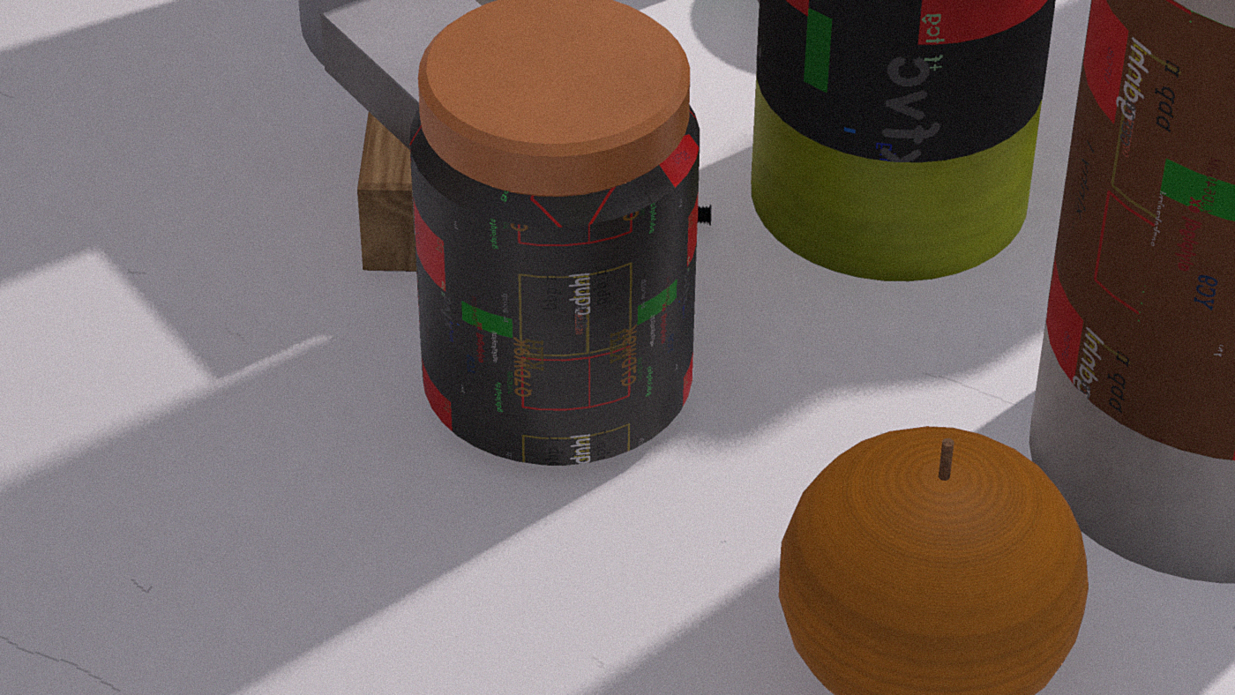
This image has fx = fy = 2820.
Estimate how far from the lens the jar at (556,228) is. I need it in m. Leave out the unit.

0.634

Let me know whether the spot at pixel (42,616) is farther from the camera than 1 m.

Nope

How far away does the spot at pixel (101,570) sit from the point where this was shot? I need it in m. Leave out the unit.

0.665

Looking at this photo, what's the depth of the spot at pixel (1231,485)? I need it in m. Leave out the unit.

0.643

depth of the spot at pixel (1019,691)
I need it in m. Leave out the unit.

0.603

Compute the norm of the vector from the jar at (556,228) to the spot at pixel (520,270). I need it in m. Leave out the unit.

0.015

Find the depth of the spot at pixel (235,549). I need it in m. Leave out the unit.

0.670

